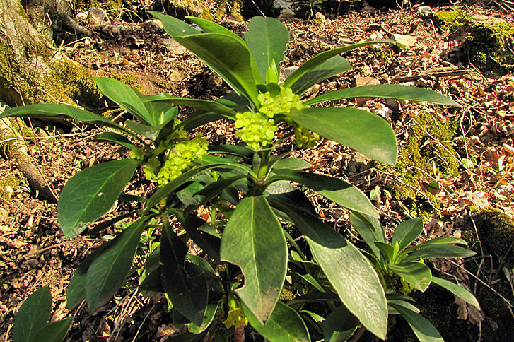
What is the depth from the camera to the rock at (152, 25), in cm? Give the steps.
Opposite edges: (140, 26), (163, 26)
True span across the line of sight ≈ 23.5 cm
Span in pixels = 163 − 140 = 23 px
Focal length ≈ 340 px
Distance = focal length × true span ÷ span in pixels = 340 × 23.5 ÷ 23 = 347.4 cm
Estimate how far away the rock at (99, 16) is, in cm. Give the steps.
Opposite edges: (87, 17), (108, 17)
True span across the line of sight ≈ 22.1 cm
Span in pixels = 108 − 87 = 21 px
Distance = focal length × true span ÷ span in pixels = 340 × 22.1 ÷ 21 = 357.8 cm
